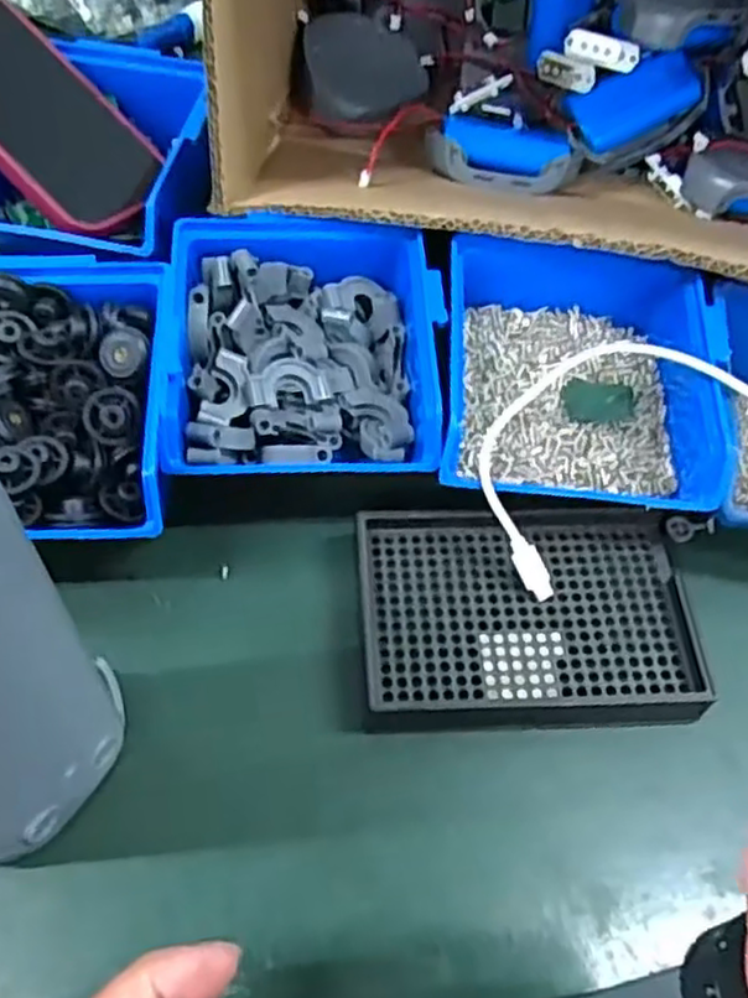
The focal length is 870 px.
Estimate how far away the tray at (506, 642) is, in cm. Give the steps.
Edges: (361, 623), (692, 614)
Real span ≈ 13.9 cm
Apparent span = √((692 − 361)² + (623 − 614)²) = 331 px
Depth = focal length × real span / apparent span = 870 × 13.9 / 331 = 36.5 cm
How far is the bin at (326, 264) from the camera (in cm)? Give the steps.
Edges: (159, 320), (447, 318)
Real span ≈ 13.1 cm
Apparent span = √((447 − 159)² + (320 − 318)²) = 288 px
Depth = focal length × real span / apparent span = 870 × 13.1 / 288 = 39.6 cm
